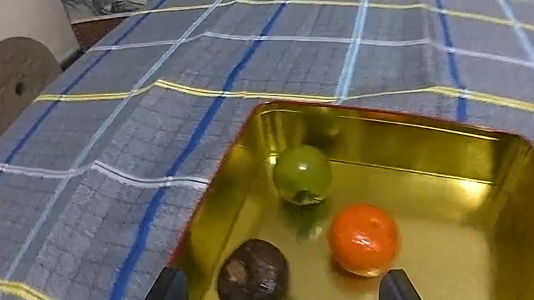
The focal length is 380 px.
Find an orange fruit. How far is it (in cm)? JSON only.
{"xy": [364, 240], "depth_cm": 18.3}
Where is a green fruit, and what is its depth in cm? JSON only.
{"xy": [302, 174], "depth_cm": 21.5}
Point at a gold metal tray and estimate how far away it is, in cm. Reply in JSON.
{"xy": [513, 167], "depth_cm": 20.6}
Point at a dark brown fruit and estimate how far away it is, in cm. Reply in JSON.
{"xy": [253, 278], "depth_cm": 17.4}
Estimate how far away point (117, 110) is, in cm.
33.4
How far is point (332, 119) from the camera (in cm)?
22.7
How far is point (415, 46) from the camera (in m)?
0.361
